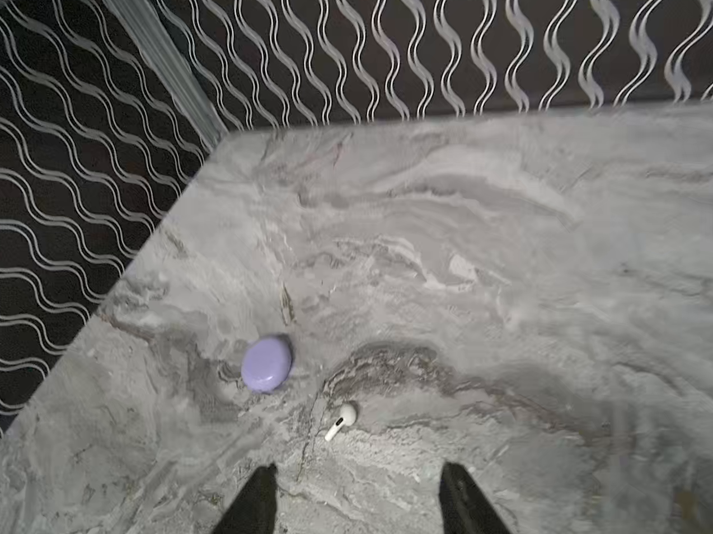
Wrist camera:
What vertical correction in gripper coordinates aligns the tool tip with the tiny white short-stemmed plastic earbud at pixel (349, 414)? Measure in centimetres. down 14.8
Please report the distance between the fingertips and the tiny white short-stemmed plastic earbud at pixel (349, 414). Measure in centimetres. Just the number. 22.2
